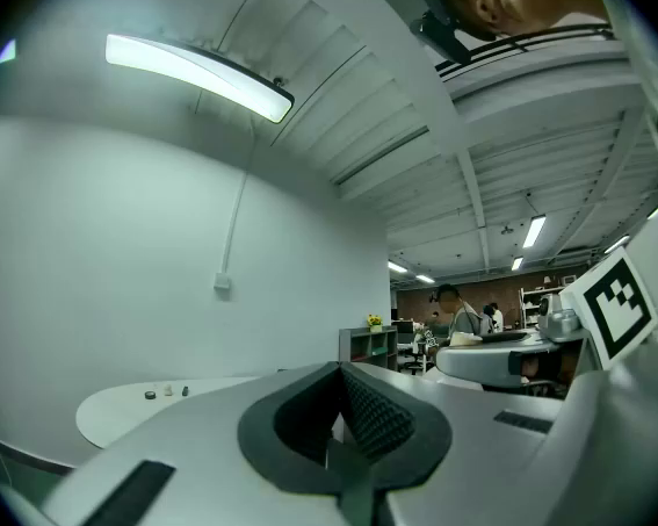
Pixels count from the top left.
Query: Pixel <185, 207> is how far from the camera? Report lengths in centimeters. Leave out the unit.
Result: 93.0
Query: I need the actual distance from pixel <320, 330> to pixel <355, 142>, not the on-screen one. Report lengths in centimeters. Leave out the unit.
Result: 171.3
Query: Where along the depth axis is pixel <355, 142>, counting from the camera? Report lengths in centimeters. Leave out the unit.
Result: 143.4
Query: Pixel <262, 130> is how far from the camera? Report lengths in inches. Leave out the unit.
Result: 52.0
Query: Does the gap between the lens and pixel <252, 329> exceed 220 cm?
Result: No.
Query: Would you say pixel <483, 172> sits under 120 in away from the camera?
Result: Yes.
